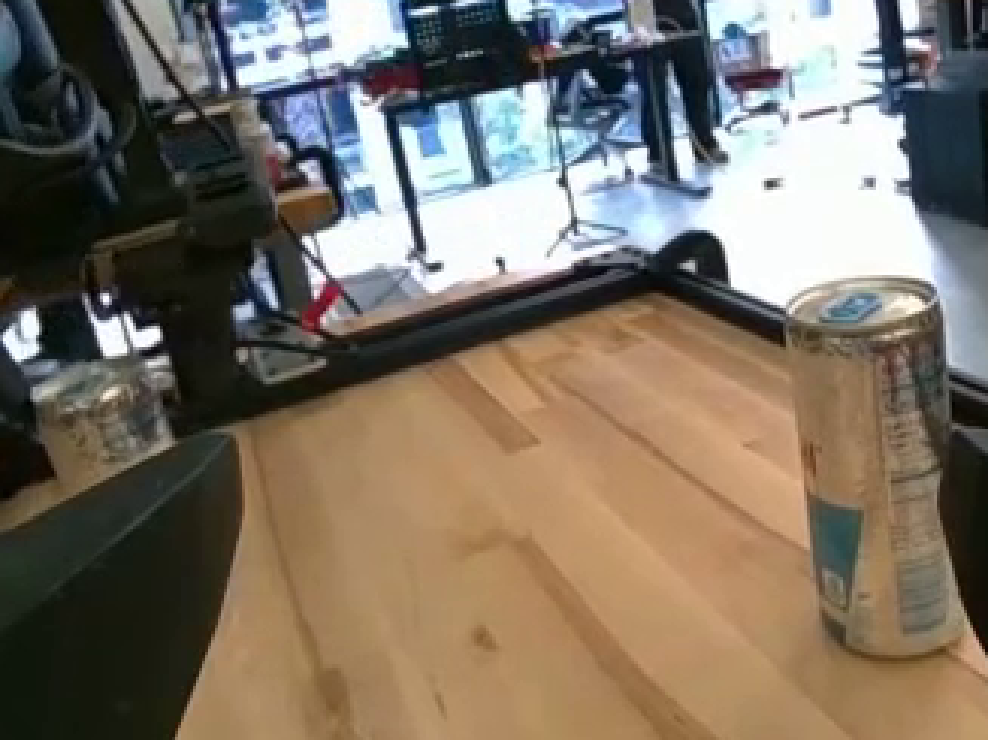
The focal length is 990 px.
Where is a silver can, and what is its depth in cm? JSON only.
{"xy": [865, 321], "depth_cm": 32.6}
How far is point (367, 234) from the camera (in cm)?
393.0
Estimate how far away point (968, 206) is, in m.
3.345
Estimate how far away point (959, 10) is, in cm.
368.4
